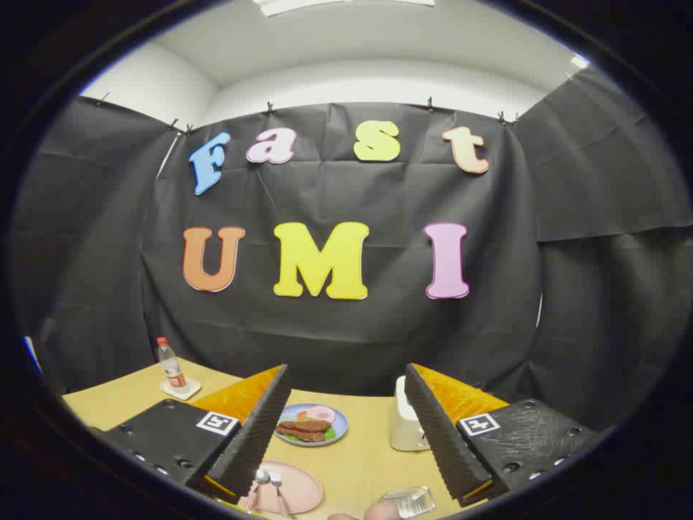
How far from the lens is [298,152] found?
0.89 meters

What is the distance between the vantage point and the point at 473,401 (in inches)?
3.16

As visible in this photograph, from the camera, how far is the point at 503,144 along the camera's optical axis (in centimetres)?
74.3

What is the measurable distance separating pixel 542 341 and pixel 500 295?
11.19 inches

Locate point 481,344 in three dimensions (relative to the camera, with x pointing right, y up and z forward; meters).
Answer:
(0.491, -0.354, 0.695)

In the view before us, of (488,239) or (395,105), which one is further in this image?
(395,105)

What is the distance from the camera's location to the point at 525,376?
22.63 inches

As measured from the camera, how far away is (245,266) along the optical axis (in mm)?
837

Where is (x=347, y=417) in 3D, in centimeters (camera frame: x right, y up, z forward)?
(-0.3, -50.2, 50.5)

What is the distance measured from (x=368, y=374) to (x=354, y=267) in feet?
1.47

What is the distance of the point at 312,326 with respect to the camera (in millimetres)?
781

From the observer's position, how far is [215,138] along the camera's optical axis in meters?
0.97

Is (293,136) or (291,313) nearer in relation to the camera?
(291,313)

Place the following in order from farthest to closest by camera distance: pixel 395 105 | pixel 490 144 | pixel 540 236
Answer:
pixel 395 105 > pixel 490 144 > pixel 540 236

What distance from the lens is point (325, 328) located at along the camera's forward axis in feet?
2.55

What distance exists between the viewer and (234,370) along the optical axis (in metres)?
0.77

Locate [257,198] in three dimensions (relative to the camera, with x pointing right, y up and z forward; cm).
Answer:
(-36.8, 29.1, 87.7)

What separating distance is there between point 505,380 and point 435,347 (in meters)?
0.38

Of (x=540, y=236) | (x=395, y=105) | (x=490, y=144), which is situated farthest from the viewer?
(x=395, y=105)

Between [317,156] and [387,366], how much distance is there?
0.98 metres

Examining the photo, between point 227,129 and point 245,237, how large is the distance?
0.79m

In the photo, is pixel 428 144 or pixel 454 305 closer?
pixel 454 305

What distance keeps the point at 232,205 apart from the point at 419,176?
2.551ft
